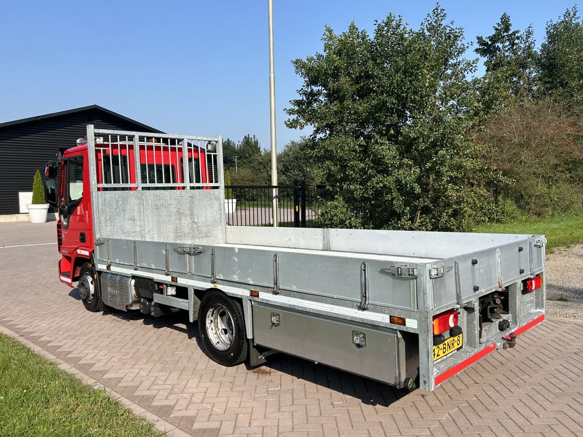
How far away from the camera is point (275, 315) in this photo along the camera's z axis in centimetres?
438

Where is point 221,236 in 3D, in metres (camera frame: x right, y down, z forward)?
(-1.21, 0.31, 7.96)

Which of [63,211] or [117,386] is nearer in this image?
[117,386]

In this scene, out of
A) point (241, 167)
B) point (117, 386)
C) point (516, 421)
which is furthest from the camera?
point (241, 167)

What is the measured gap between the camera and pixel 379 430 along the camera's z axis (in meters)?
3.71

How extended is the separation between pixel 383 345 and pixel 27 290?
8.91 meters

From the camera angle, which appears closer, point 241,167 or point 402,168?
point 402,168

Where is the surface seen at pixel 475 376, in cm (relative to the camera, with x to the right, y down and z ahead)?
(188, 161, 471)

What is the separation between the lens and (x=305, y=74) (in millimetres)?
11453

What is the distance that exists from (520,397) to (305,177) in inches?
1085

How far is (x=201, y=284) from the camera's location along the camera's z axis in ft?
17.2

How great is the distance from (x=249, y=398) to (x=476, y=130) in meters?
10.7

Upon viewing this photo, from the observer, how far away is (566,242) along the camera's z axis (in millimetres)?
12852

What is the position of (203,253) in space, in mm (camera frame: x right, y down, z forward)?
(-980, 387, 5129)

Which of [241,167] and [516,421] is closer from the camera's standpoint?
[516,421]

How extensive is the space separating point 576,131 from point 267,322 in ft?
71.4

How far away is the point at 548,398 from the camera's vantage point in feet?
13.6

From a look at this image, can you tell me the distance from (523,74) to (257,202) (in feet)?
76.1

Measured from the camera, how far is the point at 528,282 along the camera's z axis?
468 centimetres

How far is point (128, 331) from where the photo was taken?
673 centimetres

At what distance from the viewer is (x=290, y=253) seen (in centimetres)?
414

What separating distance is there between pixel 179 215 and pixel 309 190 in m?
6.59

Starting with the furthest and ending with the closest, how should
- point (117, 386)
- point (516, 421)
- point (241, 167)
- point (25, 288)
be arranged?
point (241, 167) → point (25, 288) → point (117, 386) → point (516, 421)
